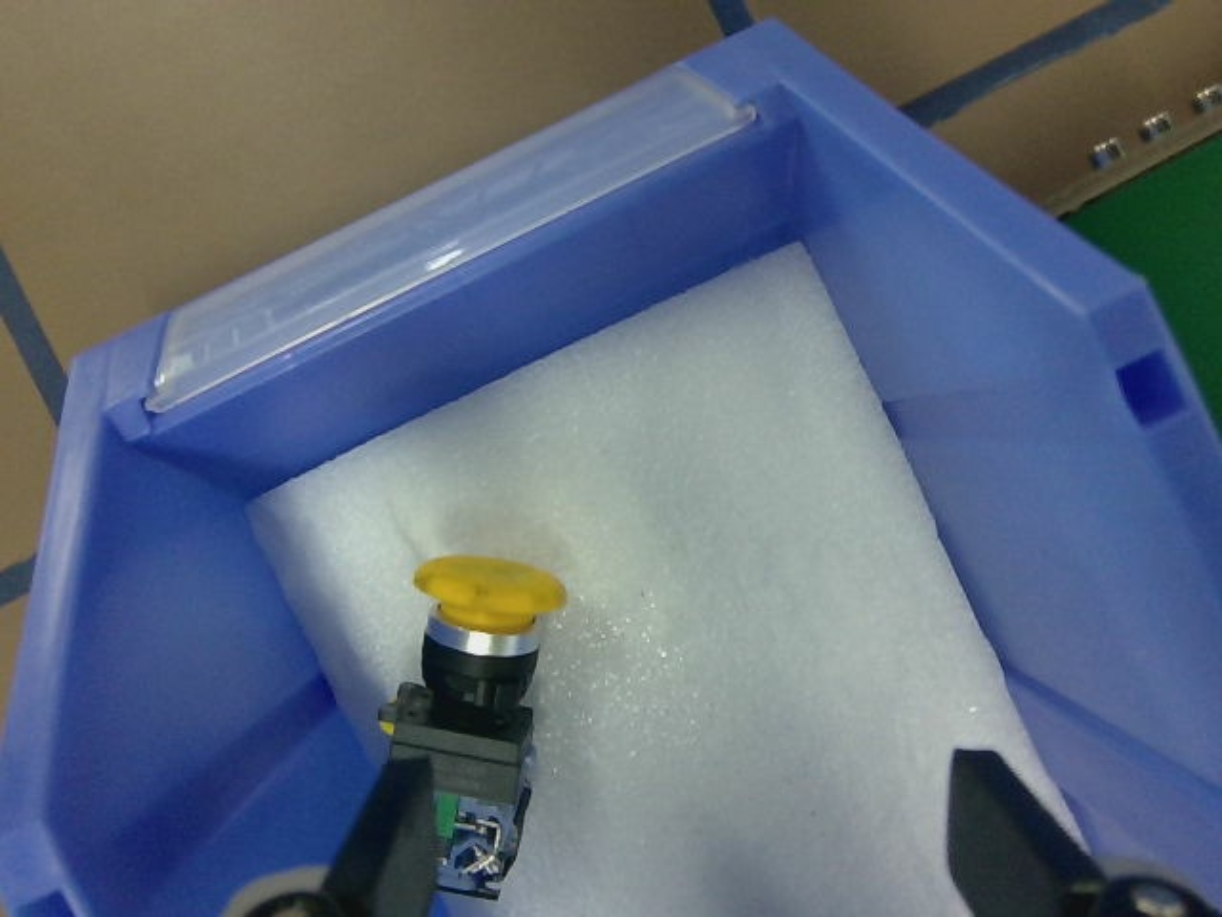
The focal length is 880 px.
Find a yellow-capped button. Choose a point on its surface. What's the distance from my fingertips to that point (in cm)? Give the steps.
Where the fingertips would meet: at (684, 778), depth ≈ 16.0 cm
Yellow-capped button: at (485, 593), depth ≈ 20.9 cm
Ahead = object depth − fingertip depth = 20.9 − 16.0 = 4.9 cm
Right of the fingertips ≈ -4.3 cm
Down from the fingertips ≈ -2.6 cm
Straight-line distance = √(ahead² + right² + down²) = √(4.9² + (-4.3)² + (-2.6)²) = 7.0 cm
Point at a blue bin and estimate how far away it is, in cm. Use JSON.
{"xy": [184, 763], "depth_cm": 17.7}
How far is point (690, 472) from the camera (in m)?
0.236
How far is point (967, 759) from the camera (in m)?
0.140
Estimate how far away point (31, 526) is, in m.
0.266
